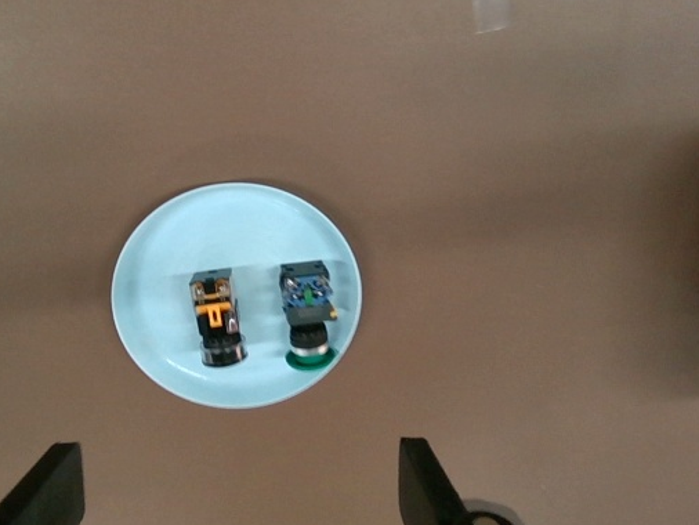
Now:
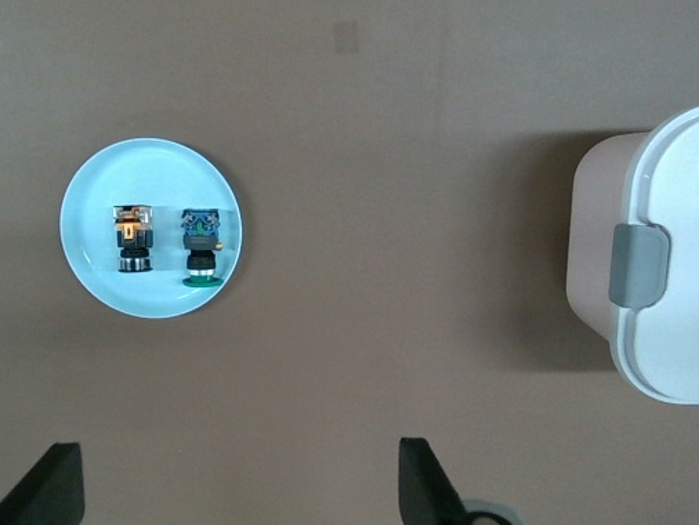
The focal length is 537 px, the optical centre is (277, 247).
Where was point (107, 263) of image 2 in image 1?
[178, 343]
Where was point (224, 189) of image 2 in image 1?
[331, 235]
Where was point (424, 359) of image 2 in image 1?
[573, 400]
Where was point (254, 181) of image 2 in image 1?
[370, 220]
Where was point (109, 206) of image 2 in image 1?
[179, 275]
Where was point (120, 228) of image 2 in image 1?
[203, 312]
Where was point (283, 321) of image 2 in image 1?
[408, 380]
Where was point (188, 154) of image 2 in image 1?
[280, 196]
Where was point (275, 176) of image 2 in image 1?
[397, 210]
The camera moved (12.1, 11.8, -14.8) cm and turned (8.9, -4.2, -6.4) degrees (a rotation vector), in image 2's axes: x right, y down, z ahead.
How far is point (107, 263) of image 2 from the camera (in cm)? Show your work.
Match in image 1: (178, 343)
Lens distortion: small
Without the rotation = (178, 343) rotated by (-8.9, 4.2, 6.4) degrees = (200, 420)
Shift in y = 420 − 263 = 157 px
Pixels from centre = 420 − 247 = 173 px
Depth = (focal length × move down − pixels from centre × move ahead) ÷ shift = (537 × 11.8 − 173 × (-14.8)) ÷ 157 = (6336.6 − (-2560.4)) ÷ 157 = 8897 ÷ 157 = 56.7 cm
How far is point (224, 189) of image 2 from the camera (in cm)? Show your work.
Match in image 1: (331, 235)
Lens distortion: small
Without the rotation = (331, 235) rotated by (-8.9, 4.2, 6.4) degrees = (368, 327)
Shift in x = 368 − 224 = 144 px
Pixels from centre = 368 − 277 = 91 px
Depth = (focal length × move right − pixels from centre × move ahead) ÷ shift = (537 × 12.1 − 91 × (-14.8)) ÷ 144 = (6497.7 − (-1346.8)) ÷ 144 = 7844.5 ÷ 144 = 54.5 cm
